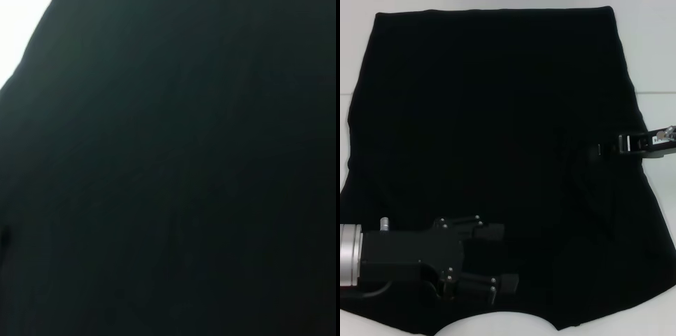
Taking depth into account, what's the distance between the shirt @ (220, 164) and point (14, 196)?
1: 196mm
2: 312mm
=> 1: 196mm
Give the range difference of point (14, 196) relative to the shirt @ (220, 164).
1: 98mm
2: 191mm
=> 1: 98mm
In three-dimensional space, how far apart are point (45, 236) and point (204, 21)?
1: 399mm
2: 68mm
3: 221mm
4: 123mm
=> 3: 221mm
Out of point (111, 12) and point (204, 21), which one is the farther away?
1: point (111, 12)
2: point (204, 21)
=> 1: point (111, 12)
